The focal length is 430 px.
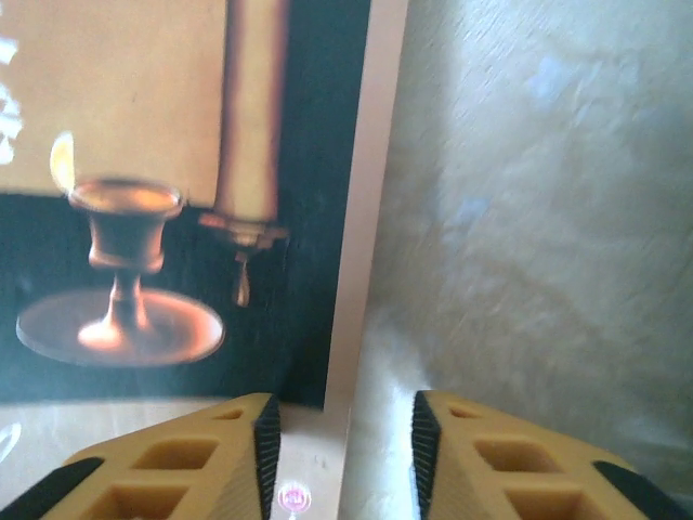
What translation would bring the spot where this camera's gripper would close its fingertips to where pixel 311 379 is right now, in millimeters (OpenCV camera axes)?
(-9, -4, 10)

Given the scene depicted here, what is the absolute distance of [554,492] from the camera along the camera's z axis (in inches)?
2.30

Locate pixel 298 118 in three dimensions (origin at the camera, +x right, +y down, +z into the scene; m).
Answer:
(-0.010, -0.029, 0.089)

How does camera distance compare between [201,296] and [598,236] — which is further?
[201,296]

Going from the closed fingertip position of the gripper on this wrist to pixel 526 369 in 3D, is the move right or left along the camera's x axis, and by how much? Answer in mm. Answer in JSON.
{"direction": "right", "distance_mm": 38}

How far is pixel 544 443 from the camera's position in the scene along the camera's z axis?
6.9cm

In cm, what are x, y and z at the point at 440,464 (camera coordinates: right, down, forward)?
(1.7, 3.6, 7.4)

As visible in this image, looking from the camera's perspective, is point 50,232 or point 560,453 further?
point 50,232

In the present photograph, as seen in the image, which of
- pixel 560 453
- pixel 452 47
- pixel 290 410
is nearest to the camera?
pixel 560 453

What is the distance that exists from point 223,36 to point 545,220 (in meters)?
0.075

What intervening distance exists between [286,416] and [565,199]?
8.1 cm

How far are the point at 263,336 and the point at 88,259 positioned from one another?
4.5 centimetres

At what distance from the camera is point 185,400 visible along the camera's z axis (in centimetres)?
10.8

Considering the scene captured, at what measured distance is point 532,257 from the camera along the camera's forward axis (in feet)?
0.282

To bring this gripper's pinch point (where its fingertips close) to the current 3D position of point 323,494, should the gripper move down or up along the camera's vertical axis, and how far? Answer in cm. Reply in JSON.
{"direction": "down", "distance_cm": 3.1}

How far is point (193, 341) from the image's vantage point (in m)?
0.103

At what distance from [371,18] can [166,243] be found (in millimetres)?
65

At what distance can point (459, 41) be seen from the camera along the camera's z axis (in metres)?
0.085

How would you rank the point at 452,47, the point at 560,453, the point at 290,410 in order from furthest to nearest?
the point at 290,410
the point at 452,47
the point at 560,453

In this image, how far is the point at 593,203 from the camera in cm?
7.9

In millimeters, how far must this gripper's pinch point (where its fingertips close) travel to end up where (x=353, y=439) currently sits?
28

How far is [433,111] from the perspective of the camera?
90 mm

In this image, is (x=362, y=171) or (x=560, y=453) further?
(x=362, y=171)

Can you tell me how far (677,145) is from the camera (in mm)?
72

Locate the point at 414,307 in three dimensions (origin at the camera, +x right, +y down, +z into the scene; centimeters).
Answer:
(1.7, 1.2, 10.1)

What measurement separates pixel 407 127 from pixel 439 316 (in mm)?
43

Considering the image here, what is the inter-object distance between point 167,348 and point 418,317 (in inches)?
2.43
